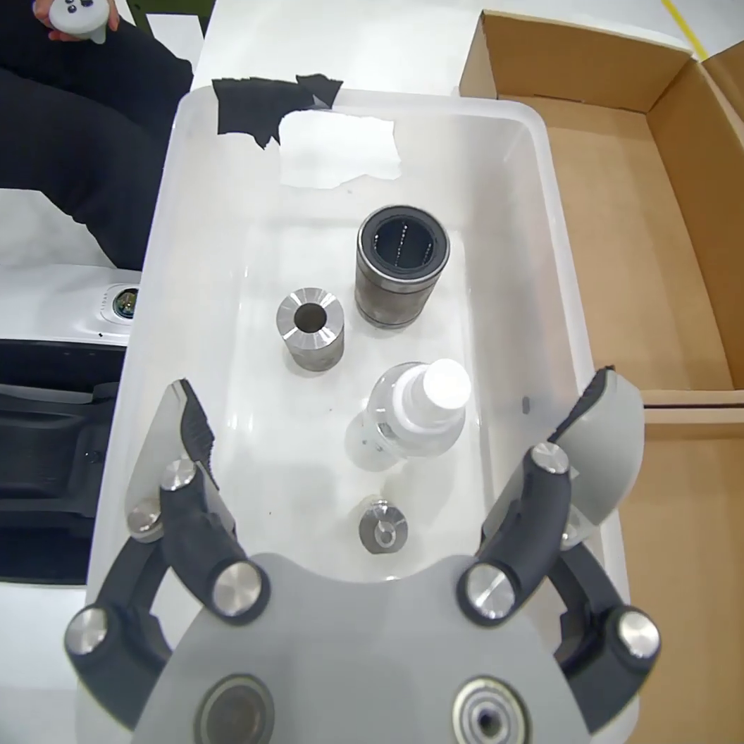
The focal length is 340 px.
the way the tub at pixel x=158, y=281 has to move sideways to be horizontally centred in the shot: right.
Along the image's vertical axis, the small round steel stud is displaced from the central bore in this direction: down.
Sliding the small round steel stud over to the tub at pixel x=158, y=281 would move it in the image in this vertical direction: up.
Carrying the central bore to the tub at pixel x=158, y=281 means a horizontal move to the left in the frame.
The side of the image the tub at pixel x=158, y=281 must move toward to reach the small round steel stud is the right.
